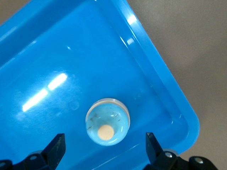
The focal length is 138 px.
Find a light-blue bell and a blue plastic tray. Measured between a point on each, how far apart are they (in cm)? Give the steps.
Light-blue bell: pixel (107, 122), depth ~ 17.4 cm
Blue plastic tray: pixel (156, 74), depth ~ 17.0 cm
Difference in the image plane ~ 8.6 cm
Depth difference = 17.4 - 17.0 = 0.4 cm
Straight-line distance = sqrt(difference in the image plane**2 + depth difference**2) = sqrt(8.6**2 + 0.4**2) = 8.6 cm
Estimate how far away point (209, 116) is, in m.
0.204
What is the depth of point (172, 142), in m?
0.190
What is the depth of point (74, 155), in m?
0.223
